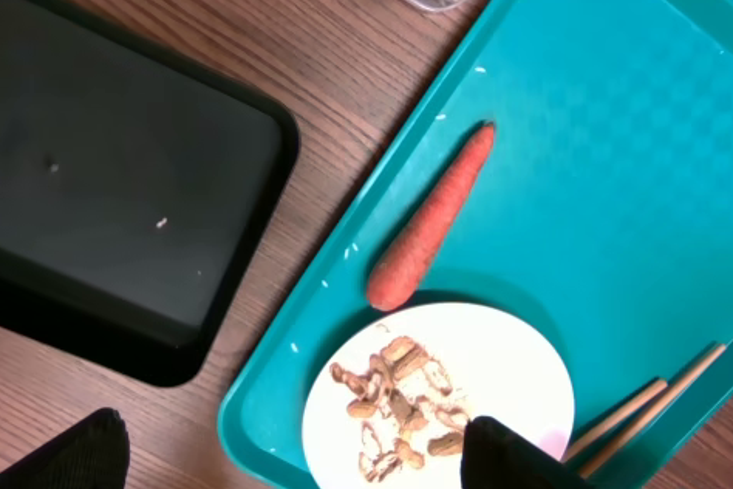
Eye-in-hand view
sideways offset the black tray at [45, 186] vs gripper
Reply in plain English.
I'd say 156 mm to the left.
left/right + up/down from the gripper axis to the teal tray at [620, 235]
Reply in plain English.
Shift 214 mm to the right and 59 mm down.
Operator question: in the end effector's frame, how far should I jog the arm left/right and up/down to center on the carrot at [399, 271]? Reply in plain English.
To center the carrot at [399, 271] on the tool axis, the gripper moves 63 mm to the right and 69 mm down.
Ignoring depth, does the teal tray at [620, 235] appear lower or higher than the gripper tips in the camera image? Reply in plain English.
The teal tray at [620, 235] is higher in the camera image.
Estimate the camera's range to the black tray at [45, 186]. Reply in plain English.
I'd say 311 mm.
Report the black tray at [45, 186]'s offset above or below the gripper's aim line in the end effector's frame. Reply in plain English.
Move 25 mm down.
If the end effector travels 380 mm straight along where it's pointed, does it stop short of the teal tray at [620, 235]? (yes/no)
No.
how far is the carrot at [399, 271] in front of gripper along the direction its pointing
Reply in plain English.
Around 200 mm forward.
